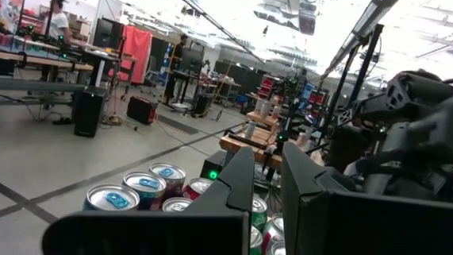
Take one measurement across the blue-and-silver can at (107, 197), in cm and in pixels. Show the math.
Real size ≈ 5.0 cm
Edge pixels: (86, 197), (138, 197)
Apparent size = 138 - 86 = 52 px
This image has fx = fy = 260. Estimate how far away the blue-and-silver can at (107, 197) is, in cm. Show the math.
Depth = focal length × real size / apparent size = 260 × 5.0 / 52 = 25.0 cm
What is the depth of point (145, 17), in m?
5.551
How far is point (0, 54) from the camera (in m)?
2.374
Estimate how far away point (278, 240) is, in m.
0.308
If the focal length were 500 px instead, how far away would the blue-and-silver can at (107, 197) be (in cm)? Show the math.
Depth = focal length × real size / apparent size = 500 × 5.0 / 52 = 48.1 cm
